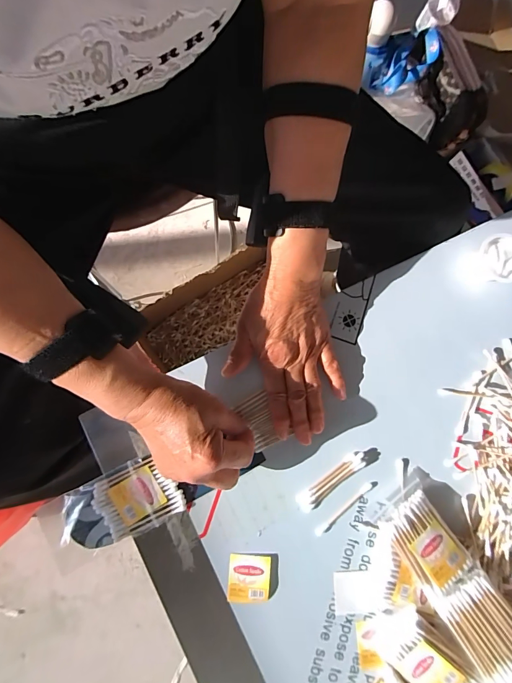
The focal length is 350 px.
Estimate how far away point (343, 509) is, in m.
0.353
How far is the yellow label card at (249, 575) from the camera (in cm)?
33.8
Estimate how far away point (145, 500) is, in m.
0.332
